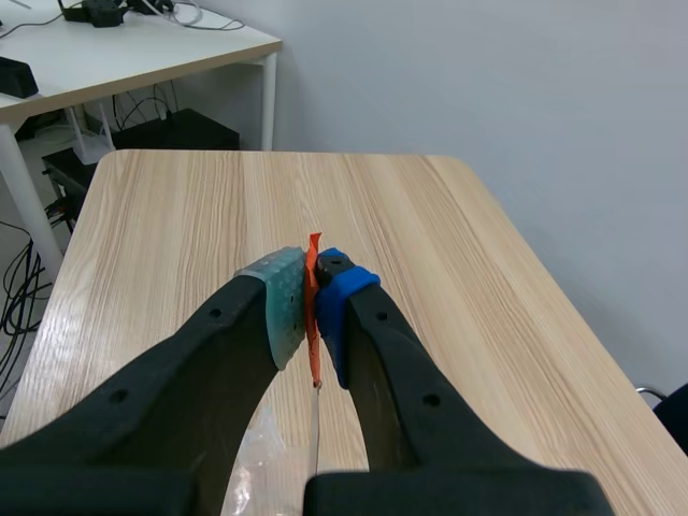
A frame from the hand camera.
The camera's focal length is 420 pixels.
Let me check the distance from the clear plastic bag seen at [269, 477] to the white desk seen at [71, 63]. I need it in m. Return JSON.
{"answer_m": 0.837}
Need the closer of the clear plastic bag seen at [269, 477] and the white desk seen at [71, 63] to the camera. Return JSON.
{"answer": "clear plastic bag"}
